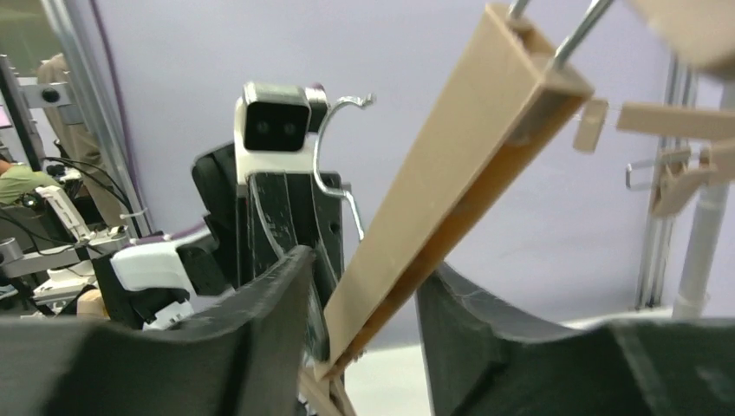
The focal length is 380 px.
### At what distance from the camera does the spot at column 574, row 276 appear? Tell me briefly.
Maybe 81 centimeters.

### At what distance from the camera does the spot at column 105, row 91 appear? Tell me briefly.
Maybe 63 centimeters.

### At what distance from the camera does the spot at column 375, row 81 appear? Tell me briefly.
Maybe 65 centimeters.

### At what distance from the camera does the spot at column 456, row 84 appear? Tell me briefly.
Maybe 8 centimeters.

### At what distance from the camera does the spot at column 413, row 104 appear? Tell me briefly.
Maybe 67 centimeters.

